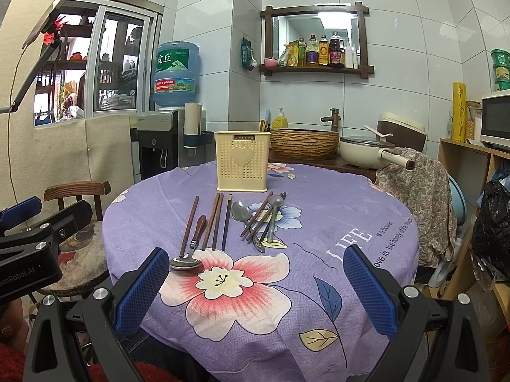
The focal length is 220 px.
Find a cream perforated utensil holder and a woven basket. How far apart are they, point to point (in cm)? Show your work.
Cream perforated utensil holder: pixel (242, 152), depth ≈ 54.7 cm
Woven basket: pixel (303, 144), depth ≈ 102.1 cm
Difference in the image plane ≈ 28.5 cm
Depth difference = 102.1 - 54.7 = 47.4 cm
Total distance = √(difference in the image plane² + depth difference²) = √(28.5² + 47.4²) = 55.3 cm
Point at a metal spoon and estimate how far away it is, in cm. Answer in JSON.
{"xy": [240, 212], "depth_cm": 42.3}
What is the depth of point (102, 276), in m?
0.373
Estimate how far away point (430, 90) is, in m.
0.964
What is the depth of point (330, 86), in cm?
126.7
